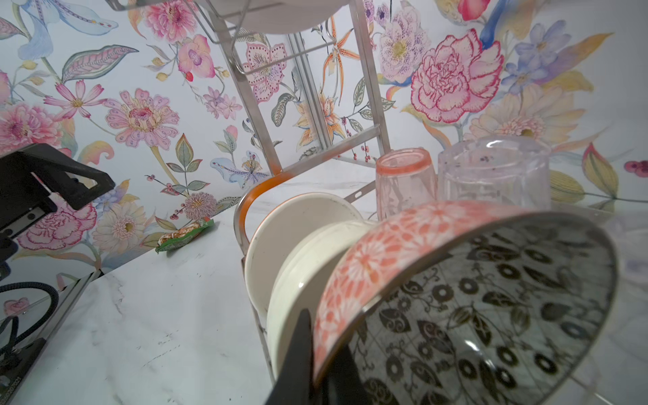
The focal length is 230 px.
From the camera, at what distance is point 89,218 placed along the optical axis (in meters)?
0.575

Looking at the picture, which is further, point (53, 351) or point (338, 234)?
point (53, 351)

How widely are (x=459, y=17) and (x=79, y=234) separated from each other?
0.913 m

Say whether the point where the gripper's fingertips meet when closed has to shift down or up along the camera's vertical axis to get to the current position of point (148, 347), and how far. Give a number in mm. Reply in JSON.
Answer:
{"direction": "down", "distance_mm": 152}

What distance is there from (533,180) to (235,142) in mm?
684

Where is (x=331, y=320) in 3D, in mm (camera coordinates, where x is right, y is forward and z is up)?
(5, 69, -37)

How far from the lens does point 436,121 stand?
0.439 metres

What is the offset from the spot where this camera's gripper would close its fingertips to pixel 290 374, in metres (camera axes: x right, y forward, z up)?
(-0.006, -0.032, 0.004)

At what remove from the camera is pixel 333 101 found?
2.269ft

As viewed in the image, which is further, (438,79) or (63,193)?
(438,79)

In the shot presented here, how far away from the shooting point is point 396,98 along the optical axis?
0.496 m

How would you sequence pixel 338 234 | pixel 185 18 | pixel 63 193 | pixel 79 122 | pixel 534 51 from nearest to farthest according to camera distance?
pixel 338 234, pixel 63 193, pixel 534 51, pixel 79 122, pixel 185 18

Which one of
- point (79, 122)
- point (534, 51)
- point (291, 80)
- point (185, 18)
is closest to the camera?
point (534, 51)

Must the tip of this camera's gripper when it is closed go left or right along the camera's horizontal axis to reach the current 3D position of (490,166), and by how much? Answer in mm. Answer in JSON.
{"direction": "right", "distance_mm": 131}

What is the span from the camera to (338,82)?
2.101 ft

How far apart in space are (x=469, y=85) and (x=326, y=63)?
39.8 cm

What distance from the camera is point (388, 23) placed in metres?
0.439

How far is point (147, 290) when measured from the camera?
435 millimetres

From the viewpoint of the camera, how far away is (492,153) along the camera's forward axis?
0.175 meters

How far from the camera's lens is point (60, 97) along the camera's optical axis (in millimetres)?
506

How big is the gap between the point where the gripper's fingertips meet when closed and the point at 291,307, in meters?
0.024

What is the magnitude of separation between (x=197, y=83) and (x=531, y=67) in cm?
69.5

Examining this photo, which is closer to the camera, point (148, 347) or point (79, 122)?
point (148, 347)

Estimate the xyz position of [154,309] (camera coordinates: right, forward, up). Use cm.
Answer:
(-27.0, 38.1, -18.5)

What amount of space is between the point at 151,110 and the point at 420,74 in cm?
64.1

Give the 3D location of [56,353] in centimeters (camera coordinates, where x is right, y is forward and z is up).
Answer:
(-41.4, 36.4, -24.5)

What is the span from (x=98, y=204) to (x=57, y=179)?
463 mm
